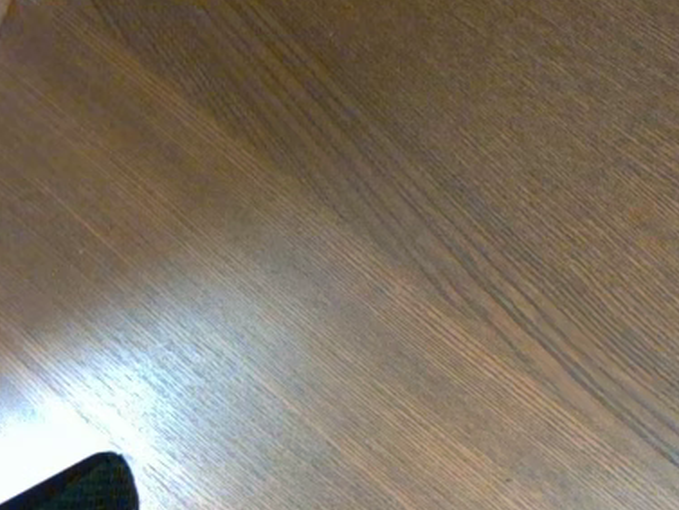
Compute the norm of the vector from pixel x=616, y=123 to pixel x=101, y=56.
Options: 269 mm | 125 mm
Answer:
269 mm
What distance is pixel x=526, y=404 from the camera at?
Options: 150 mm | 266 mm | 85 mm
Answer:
266 mm
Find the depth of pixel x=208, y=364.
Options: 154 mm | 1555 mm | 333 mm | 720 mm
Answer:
333 mm
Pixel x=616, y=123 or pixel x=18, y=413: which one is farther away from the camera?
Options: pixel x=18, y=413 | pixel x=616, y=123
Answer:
pixel x=18, y=413
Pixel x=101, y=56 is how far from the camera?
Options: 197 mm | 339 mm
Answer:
339 mm
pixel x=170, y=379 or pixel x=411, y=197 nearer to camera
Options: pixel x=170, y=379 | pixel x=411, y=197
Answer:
pixel x=411, y=197
